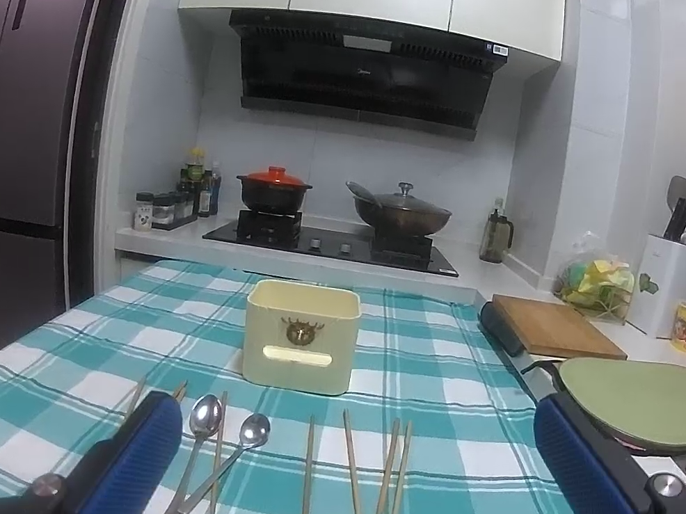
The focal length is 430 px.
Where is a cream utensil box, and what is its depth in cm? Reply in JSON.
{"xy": [299, 333], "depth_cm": 57.1}
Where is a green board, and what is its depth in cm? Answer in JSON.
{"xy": [666, 409], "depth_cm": 49.2}
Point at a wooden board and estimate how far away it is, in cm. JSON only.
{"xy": [554, 330], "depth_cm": 77.8}
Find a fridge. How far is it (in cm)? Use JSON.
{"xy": [24, 270], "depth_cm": 106.7}
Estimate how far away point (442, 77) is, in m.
1.341
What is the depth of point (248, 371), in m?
0.593
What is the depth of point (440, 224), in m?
1.303
